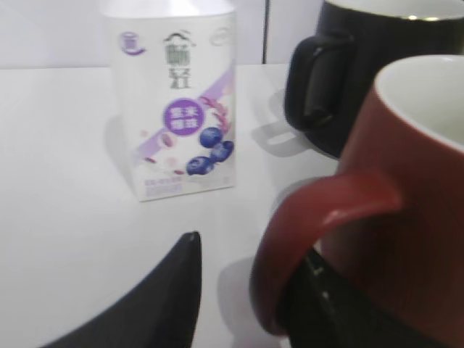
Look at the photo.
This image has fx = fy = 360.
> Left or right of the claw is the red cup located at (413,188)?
Right.
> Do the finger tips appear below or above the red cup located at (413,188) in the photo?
Below.
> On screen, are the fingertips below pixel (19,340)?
No.
